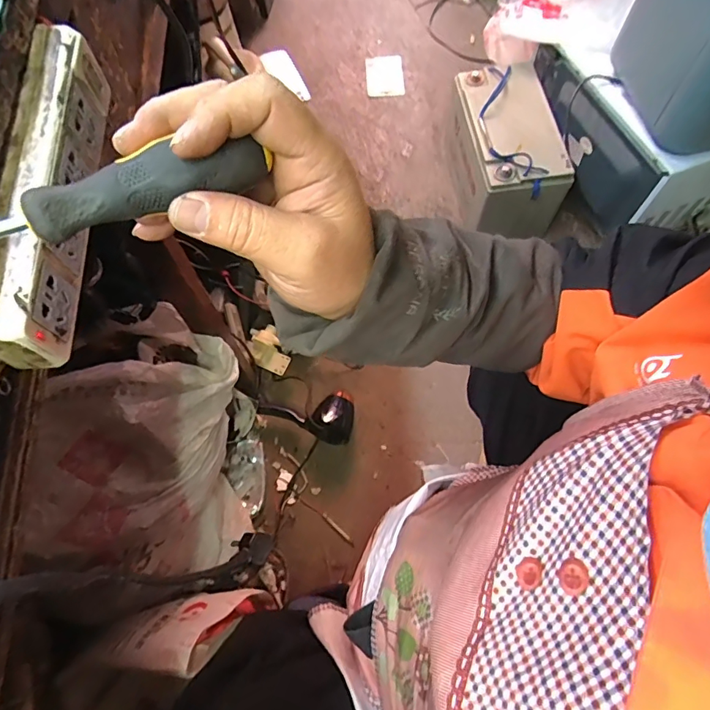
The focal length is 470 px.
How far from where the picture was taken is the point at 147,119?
0.692ft

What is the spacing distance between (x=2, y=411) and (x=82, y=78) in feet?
0.793

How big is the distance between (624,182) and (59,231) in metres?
1.129

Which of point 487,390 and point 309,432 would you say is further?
point 309,432

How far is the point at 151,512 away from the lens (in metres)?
0.687

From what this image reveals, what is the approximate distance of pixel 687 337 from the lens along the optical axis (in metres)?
0.277

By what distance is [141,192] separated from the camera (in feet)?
0.680

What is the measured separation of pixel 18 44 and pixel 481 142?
0.895 meters

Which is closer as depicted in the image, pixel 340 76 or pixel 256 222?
pixel 256 222

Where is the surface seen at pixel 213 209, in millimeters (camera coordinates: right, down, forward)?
(-63, -65, 211)

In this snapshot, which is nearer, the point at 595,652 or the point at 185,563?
the point at 595,652

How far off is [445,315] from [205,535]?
0.741 meters

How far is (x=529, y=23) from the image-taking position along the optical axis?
47.67 inches

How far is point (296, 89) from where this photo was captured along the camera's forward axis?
141.6 centimetres

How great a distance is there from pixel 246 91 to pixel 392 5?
73.52 inches

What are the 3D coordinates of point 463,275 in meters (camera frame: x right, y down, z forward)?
(0.073, -0.053, 0.319)

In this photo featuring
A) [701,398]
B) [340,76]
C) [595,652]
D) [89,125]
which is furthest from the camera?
[340,76]

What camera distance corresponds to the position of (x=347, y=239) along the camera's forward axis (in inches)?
9.47

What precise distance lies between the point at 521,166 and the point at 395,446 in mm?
636

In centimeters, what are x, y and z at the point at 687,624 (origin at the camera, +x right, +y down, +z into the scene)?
(11.3, 9.1, 16.0)

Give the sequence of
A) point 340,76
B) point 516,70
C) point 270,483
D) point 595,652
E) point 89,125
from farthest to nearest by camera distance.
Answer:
point 340,76 > point 516,70 > point 270,483 > point 89,125 > point 595,652

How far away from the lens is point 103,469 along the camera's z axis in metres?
0.672

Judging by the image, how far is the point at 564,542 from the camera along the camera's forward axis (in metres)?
0.245
